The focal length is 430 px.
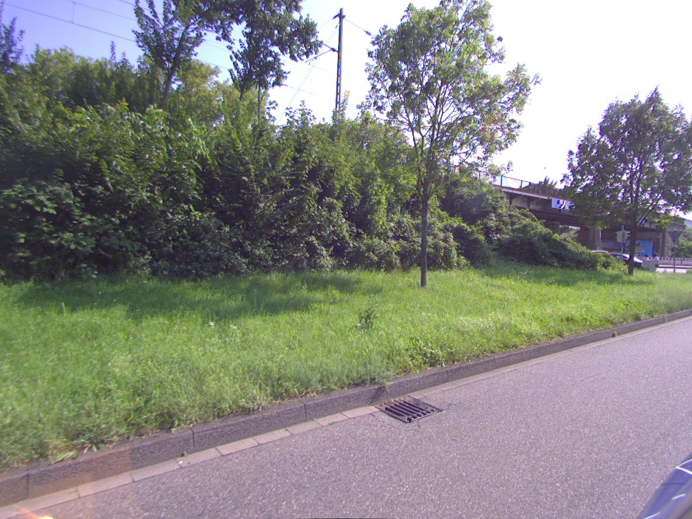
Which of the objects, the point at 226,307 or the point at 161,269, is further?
the point at 161,269

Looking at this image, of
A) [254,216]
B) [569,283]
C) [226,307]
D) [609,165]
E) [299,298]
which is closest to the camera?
[226,307]

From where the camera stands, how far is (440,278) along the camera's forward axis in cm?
1325

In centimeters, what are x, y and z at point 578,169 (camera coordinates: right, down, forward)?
(1173, -437, 2167)

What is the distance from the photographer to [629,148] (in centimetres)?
2003

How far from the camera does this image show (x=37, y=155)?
8.05 m

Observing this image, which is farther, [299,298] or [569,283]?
[569,283]

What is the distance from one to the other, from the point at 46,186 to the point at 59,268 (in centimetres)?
151

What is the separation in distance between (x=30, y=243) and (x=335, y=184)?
8.28 metres

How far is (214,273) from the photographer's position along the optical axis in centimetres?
1004

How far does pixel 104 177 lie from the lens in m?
9.12

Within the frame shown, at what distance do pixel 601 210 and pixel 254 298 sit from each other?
18.9 meters

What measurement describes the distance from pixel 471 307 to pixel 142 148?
27.8ft

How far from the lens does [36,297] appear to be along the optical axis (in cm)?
684

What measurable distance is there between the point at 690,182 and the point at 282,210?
16.8m

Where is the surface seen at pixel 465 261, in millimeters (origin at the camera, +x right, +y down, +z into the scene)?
(4386, 85, 15862)

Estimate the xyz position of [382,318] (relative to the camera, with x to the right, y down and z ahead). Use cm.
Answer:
(64, 101, 761)

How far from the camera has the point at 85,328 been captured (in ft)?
18.0

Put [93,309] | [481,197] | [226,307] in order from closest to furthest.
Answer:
1. [93,309]
2. [226,307]
3. [481,197]

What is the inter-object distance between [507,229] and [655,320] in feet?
42.2

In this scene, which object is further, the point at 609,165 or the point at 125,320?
the point at 609,165

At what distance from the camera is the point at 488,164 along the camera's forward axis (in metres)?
11.7

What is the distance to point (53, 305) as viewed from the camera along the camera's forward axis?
20.8 feet
